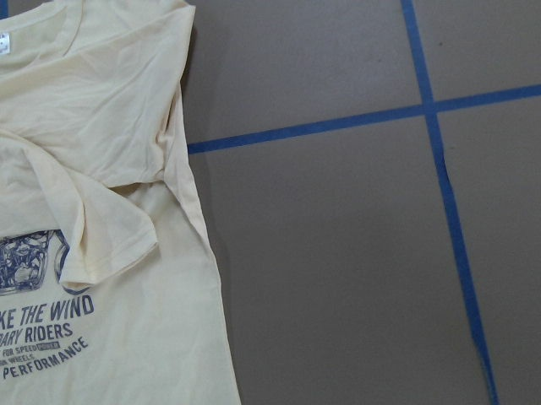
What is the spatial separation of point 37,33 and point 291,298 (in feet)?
1.197

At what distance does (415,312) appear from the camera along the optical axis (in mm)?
314

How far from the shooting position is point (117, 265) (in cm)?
33.1

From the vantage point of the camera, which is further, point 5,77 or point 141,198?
point 5,77

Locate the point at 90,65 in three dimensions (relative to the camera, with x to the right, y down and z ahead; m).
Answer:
(-0.175, -0.132, 0.378)

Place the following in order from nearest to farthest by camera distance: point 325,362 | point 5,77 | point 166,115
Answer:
1. point 325,362
2. point 166,115
3. point 5,77

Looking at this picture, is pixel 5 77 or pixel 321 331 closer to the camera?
pixel 321 331

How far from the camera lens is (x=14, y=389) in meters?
0.340

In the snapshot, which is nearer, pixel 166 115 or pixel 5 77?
pixel 166 115

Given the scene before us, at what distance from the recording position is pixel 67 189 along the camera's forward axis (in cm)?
34.6

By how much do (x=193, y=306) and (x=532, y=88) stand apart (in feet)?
1.121

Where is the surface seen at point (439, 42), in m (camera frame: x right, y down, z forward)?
(0.149, -0.140, 0.343)

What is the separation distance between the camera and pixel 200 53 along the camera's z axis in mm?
369

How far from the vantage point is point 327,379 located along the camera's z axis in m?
0.315

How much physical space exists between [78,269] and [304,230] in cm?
19.0

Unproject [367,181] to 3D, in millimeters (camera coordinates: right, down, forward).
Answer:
(82, -16, 333)

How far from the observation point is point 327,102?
0.347 metres

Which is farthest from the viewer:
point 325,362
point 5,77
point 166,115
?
point 5,77

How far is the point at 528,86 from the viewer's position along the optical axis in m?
0.329

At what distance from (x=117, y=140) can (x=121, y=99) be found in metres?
0.039

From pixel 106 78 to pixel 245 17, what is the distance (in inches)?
5.75

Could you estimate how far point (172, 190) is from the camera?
0.338 metres

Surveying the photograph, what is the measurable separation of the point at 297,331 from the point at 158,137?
0.674 feet
